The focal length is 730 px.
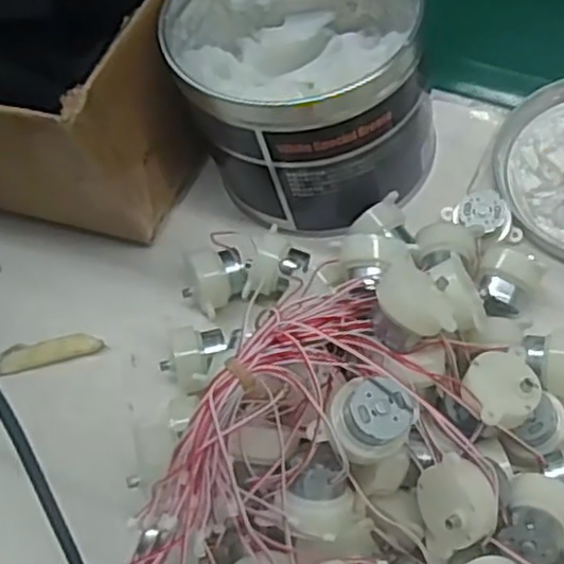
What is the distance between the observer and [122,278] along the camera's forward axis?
17.03 inches

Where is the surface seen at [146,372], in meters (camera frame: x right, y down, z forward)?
(-0.067, 0.048, 0.400)

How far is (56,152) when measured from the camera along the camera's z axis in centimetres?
37.2

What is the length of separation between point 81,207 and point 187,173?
0.202 feet

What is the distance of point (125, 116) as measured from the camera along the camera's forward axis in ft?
1.27

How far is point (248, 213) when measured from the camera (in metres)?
0.43

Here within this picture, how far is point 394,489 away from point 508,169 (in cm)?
21.1

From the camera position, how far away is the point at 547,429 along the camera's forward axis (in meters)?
0.30

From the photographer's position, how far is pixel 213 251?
1.278ft

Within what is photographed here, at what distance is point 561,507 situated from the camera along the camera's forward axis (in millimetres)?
270

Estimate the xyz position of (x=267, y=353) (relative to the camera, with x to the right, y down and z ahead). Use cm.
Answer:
(-0.4, 2.7, 27.6)

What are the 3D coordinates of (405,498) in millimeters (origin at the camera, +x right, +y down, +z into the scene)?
(52, 90, 296)

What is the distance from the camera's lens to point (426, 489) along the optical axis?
27.7 cm

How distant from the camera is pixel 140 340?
40.9 centimetres
